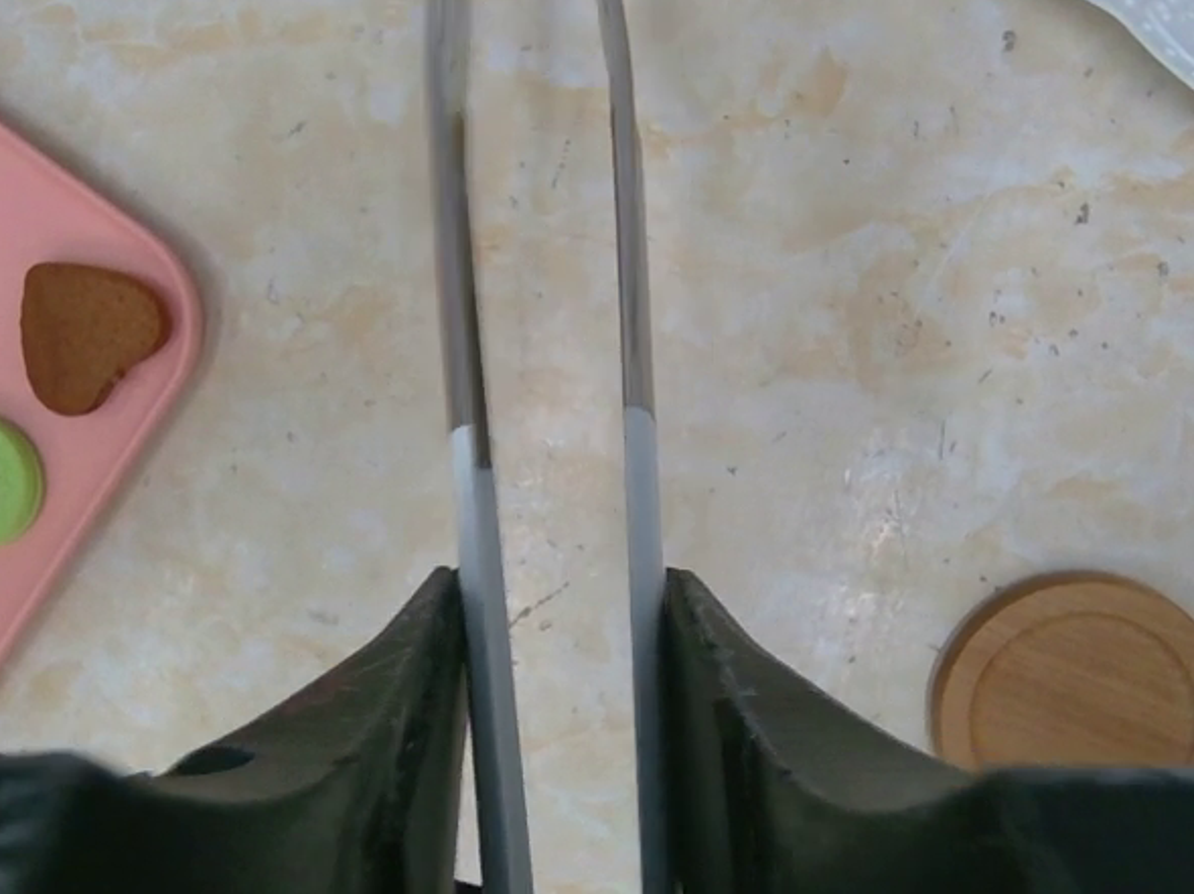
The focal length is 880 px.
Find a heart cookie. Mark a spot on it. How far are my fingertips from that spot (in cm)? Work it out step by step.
Where the fingertips would meet: at (575, 587), depth ≈ 14.9 cm
Heart cookie: at (94, 317), depth ≈ 27.4 cm
Forward = object depth - fingertip depth = 27.4 - 14.9 = 12.5 cm
Right of the fingertips ≈ -15.5 cm
Down from the fingertips ≈ -6.7 cm
Straight-line distance = √(forward² + right² + down²) = √(12.5² + (-15.5)² + (-6.7)²) = 21.0 cm
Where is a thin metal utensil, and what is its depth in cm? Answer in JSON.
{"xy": [499, 779], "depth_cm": 13.0}
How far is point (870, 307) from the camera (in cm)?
27.1
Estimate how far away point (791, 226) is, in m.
0.270
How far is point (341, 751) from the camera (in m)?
0.076
